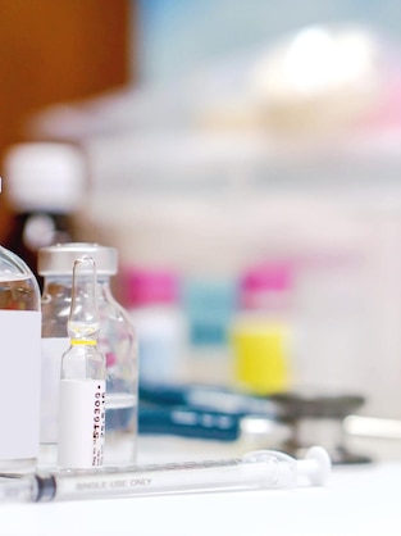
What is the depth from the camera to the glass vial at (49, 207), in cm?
67.2
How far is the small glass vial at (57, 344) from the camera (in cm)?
47.8
